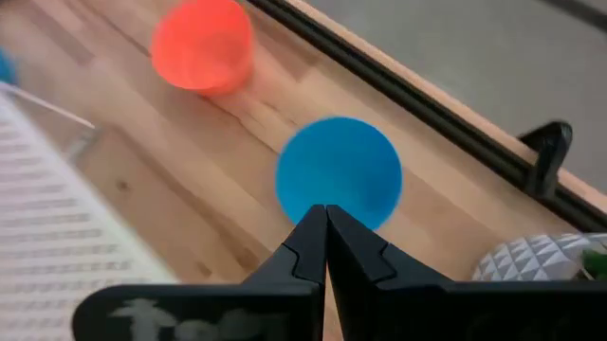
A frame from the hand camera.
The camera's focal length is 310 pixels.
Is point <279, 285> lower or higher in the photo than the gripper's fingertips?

lower

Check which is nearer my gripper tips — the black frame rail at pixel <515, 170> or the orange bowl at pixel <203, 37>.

black frame rail

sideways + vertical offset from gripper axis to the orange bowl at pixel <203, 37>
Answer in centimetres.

13.6 to the left, then 7.5 up

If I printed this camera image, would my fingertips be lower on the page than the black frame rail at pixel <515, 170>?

yes

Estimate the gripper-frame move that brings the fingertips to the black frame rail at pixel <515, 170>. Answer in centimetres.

20.0 to the right, then 5.2 down, then 18.8 forward

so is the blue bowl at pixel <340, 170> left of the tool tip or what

no

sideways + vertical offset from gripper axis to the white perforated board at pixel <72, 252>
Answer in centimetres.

16.9 to the left, then 7.2 down

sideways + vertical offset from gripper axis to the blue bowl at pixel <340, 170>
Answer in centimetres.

2.9 to the right, then 6.3 down

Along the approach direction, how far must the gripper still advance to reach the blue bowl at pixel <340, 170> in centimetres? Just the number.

21.6

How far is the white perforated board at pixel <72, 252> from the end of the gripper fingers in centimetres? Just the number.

20.1

